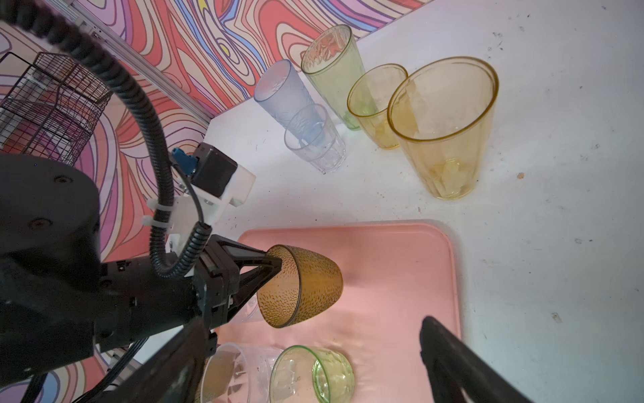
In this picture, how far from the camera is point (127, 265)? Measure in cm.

17cm

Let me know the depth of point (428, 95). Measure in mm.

230mm

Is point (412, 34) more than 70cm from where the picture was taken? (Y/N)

N

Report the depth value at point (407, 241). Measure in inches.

11in

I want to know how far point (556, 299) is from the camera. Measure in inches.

8in

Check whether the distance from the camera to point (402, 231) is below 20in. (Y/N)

Y

